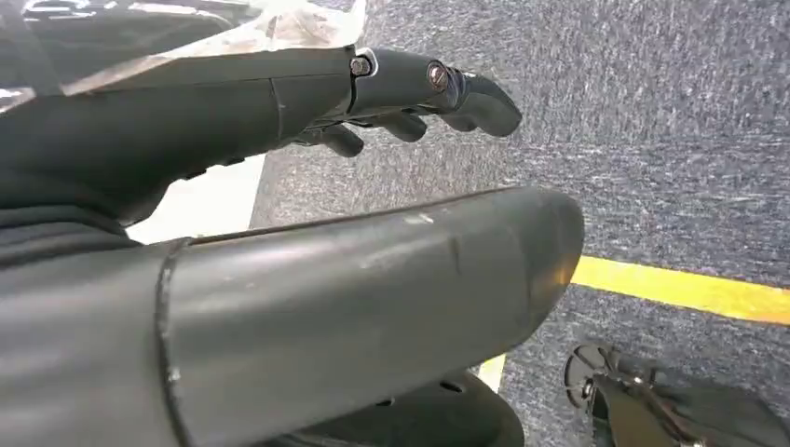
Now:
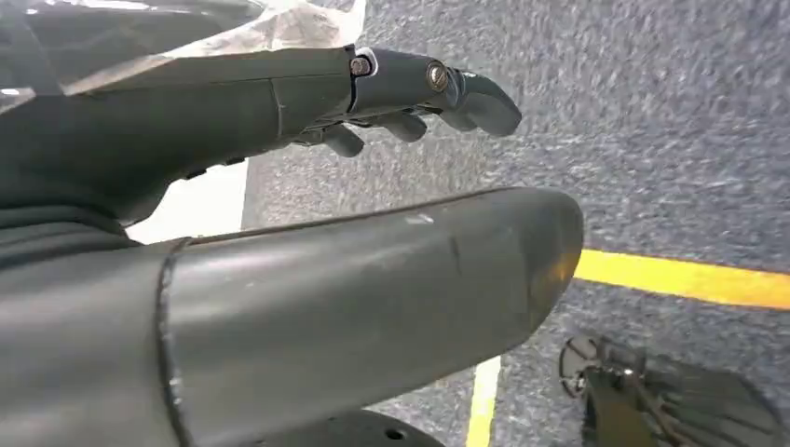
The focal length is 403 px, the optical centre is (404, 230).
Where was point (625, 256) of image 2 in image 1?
[640, 267]
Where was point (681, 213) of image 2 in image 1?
[700, 227]
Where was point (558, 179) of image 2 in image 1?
[577, 187]
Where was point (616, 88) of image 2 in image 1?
[641, 103]
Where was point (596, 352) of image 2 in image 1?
[604, 361]
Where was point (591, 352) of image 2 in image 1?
[599, 361]
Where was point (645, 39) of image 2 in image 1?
[673, 57]
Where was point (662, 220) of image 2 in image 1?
[680, 232]
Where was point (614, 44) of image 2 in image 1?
[642, 60]
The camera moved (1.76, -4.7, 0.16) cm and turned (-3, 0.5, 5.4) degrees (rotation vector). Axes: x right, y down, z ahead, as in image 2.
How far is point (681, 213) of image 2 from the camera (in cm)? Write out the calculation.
Same point in image 1: (700, 227)
Lens distortion: small
Without the rotation = (700, 227) rotated by (3, -0.5, -5.4) degrees = (693, 178)
Parallax in y = 178 − 213 = -35 px
Pixels from centre = 178 − 230 = -52 px
Depth = (focal length × move down − pixels from centre × move ahead) ÷ parallax = (403 × (-4.7) − (-52) × 0.16) ÷ (-35) = (-1894.1 − (-8.32)) ÷ (-35) = -1885.78 ÷ (-35) = 53.9 cm
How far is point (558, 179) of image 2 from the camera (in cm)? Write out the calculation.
Same point in image 1: (577, 187)
Lens distortion: small
Without the rotation = (577, 187) rotated by (3, -0.5, -5.4) degrees = (568, 150)
Parallax in y = 150 − 179 = -29 px
Pixels from centre = 150 − 230 = -80 px
Depth = (focal length × move down − pixels from centre × move ahead) ÷ parallax = (403 × (-4.7) − (-80) × 0.16) ÷ (-29) = (-1894.1 − (-12.8)) ÷ (-29) = -1881.3 ÷ (-29) = 64.9 cm
